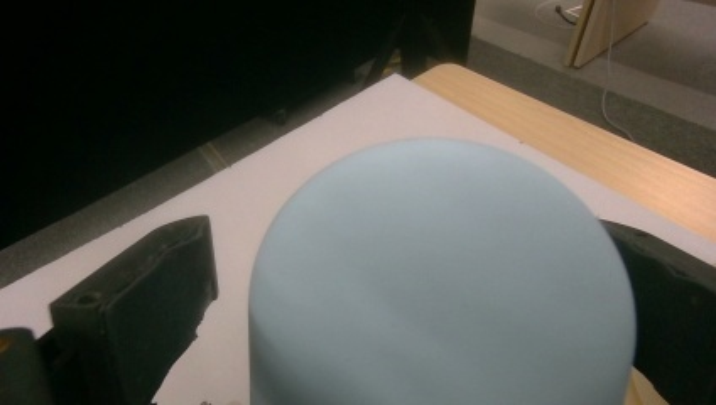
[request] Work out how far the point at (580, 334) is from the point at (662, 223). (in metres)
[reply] approx. 0.312 m
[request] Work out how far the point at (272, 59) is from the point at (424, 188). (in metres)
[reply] approx. 1.133 m
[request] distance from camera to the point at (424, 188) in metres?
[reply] approx. 0.087 m
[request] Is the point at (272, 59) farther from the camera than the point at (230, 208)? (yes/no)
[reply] yes
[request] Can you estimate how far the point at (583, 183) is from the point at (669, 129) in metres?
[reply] approx. 1.347 m
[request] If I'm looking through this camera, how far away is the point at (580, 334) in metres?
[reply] approx. 0.069 m
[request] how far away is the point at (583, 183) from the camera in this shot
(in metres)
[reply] approx. 0.338 m
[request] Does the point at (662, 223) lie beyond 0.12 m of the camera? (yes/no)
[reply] yes
